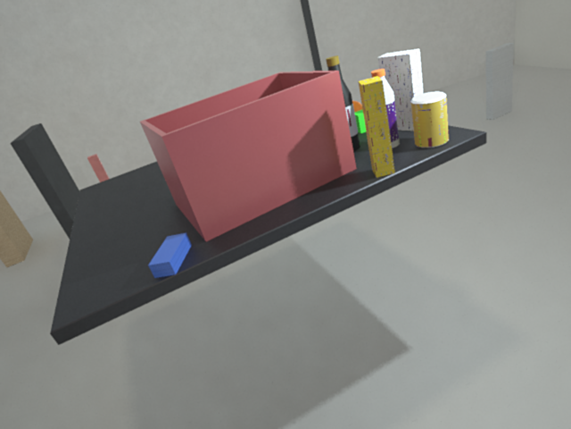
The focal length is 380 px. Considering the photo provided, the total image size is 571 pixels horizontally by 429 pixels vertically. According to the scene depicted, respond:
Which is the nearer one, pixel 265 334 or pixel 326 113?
pixel 326 113

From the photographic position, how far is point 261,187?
0.77m

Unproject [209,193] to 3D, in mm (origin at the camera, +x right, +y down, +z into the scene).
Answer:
(-146, -40, 722)

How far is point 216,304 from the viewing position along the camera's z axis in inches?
79.57

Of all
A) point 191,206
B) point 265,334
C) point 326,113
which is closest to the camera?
point 191,206

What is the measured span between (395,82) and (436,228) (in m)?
1.35

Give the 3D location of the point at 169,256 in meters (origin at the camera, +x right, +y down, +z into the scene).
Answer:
(-0.207, 0.074, 0.675)

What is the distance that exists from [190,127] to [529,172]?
7.887 feet

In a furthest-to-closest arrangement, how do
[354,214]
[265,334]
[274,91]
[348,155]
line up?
[354,214] → [265,334] → [274,91] → [348,155]

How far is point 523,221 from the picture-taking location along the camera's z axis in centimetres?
197.0

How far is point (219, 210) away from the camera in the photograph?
29.22 inches

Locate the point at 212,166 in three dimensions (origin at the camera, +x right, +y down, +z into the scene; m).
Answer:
(-0.137, -0.090, 0.709)

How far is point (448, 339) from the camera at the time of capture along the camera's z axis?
1.46 meters

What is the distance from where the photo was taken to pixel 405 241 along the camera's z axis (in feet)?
6.81

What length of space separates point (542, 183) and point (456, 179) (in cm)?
48.1

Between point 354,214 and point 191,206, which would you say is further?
point 354,214

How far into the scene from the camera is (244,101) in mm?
955

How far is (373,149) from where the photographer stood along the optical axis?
77.5cm

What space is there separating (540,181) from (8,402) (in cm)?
305.8

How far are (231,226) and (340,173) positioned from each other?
276 mm

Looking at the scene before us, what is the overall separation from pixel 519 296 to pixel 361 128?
3.484 feet

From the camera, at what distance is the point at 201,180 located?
0.71 meters

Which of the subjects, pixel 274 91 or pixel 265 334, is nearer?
pixel 274 91
